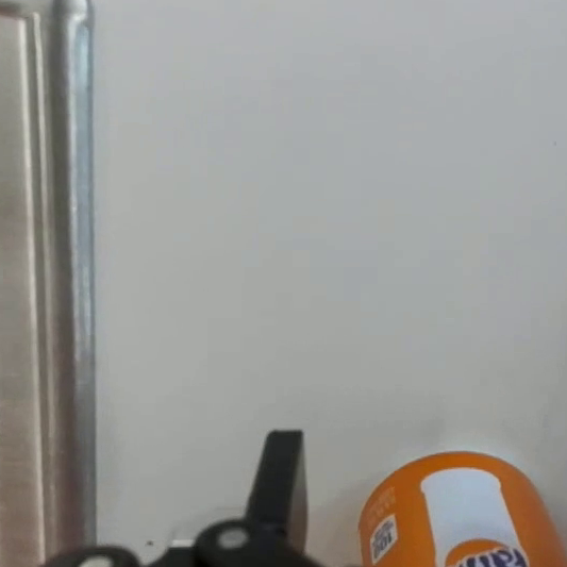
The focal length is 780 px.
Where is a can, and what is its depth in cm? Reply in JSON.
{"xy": [462, 546], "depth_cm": 18.4}
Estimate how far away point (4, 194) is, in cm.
19.0
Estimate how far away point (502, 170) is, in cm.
19.5
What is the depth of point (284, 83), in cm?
18.5
